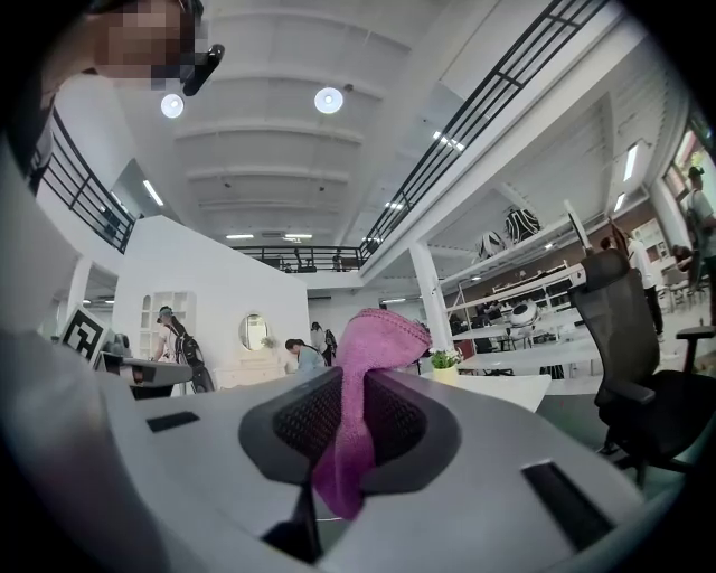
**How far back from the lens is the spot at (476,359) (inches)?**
Depth: 84.8in.

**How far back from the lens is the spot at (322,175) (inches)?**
Depth: 187.8in.

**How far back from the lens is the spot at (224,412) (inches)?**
Depth: 1.7in.

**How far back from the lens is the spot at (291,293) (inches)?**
Depth: 109.6in.

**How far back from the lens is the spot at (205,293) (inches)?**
Depth: 78.0in.

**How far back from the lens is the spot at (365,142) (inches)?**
Depth: 154.7in.

